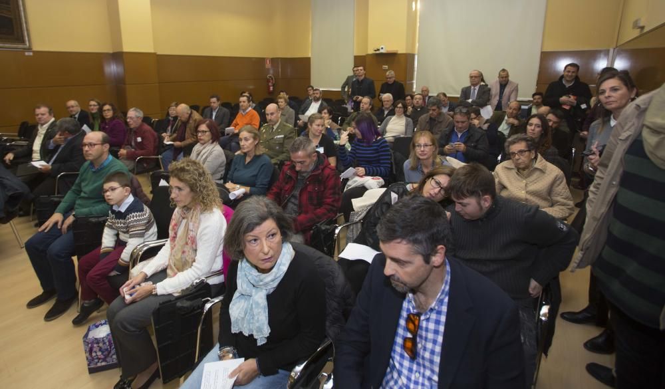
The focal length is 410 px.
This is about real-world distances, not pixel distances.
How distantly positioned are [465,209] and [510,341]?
0.82 metres

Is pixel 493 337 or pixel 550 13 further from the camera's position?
pixel 550 13

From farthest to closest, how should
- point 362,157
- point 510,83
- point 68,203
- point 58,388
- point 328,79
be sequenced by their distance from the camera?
point 328,79 → point 510,83 → point 362,157 → point 68,203 → point 58,388

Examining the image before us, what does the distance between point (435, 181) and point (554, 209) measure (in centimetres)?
95

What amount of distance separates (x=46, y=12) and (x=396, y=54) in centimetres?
734

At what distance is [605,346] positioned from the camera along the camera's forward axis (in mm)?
2615

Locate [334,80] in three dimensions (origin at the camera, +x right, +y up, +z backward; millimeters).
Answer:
(48, 3288, -11742)

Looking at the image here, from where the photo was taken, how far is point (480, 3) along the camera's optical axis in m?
9.19

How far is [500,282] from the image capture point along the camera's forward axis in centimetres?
201

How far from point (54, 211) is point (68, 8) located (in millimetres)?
6472

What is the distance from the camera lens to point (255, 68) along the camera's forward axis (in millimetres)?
12039

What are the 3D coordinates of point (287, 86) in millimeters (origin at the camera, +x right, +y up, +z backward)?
(-1403, 3388, -12695)

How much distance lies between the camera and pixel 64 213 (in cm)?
351

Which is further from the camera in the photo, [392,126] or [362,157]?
[392,126]

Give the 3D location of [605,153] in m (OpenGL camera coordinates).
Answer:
(1.20, 0.18, -1.79)

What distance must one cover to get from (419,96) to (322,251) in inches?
204

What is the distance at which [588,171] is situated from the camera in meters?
2.82

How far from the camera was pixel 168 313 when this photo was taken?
2.06 m

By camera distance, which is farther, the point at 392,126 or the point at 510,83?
the point at 510,83

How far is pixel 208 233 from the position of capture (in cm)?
238

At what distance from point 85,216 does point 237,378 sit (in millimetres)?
2219

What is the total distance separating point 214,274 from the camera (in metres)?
2.44

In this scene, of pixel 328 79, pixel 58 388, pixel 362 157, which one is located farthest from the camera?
pixel 328 79
